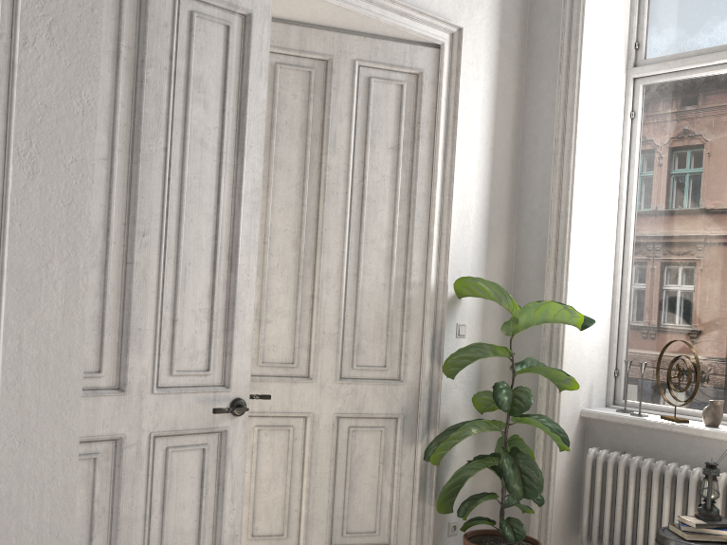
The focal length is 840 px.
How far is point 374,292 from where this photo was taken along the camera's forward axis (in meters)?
4.30

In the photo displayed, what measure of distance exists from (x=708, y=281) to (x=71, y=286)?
3.28 meters

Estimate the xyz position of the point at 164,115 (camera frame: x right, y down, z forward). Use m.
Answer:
(-0.79, -0.62, 3.32)

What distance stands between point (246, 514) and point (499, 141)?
2427mm

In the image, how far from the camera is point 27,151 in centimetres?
293

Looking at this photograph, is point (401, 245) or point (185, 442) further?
point (401, 245)

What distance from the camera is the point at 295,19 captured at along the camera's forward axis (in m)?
4.14

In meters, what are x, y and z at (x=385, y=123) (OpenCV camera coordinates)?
(0.11, -0.76, 4.33)

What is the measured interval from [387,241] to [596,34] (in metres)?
1.68

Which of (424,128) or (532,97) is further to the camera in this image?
(532,97)

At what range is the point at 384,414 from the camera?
4281 mm

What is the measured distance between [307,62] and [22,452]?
2303mm

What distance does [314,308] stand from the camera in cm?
418

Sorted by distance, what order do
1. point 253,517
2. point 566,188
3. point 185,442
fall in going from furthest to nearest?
point 566,188, point 253,517, point 185,442

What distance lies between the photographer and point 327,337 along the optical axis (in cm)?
419

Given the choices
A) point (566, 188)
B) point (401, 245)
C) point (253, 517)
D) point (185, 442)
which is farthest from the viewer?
point (566, 188)

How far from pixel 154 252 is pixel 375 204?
1.37 m

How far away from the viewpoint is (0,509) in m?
2.86

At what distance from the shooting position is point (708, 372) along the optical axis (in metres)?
4.53

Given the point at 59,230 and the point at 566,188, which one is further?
the point at 566,188

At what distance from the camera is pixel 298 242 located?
4161 millimetres

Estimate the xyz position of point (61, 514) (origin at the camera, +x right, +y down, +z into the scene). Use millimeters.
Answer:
(-1113, 889, 3019)

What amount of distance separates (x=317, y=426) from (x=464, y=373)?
918mm
